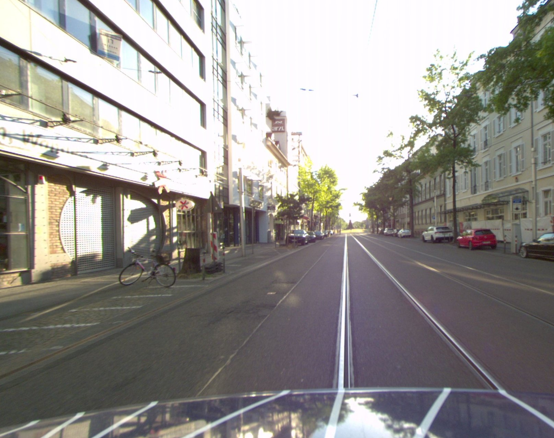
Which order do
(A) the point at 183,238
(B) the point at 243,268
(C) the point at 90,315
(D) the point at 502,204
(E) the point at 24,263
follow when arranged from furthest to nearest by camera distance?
(D) the point at 502,204
(A) the point at 183,238
(B) the point at 243,268
(E) the point at 24,263
(C) the point at 90,315

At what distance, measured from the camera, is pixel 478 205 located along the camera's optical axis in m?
25.1

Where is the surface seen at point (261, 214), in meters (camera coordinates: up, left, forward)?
(0.50, 1.38, 37.09)

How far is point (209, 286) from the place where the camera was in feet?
33.4

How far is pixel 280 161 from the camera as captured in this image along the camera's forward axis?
4412 cm

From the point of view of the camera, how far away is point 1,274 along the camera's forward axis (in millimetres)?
10395

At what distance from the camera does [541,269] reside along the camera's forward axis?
9918mm

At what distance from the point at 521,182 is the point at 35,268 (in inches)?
1116

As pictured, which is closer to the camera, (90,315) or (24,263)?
(90,315)

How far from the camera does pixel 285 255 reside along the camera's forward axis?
20916 millimetres

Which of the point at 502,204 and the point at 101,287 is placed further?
the point at 502,204

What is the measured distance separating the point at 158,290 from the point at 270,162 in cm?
3041

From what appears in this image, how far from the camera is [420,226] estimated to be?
180ft

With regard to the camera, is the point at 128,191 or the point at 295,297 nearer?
the point at 295,297

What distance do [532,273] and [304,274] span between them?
26.1ft

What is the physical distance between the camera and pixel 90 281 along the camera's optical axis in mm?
11911

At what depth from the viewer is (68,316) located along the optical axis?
24.4 ft

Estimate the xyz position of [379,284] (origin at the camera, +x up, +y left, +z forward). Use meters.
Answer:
(-1.91, -3.01, 8.60)

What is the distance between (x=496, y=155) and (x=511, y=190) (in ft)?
14.0

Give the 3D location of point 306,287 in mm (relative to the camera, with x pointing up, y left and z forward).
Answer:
(-1979, -911, 8905)

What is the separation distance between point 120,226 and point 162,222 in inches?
135

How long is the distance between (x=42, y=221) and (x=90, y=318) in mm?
5763

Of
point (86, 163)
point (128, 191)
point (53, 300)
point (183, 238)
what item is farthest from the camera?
point (183, 238)
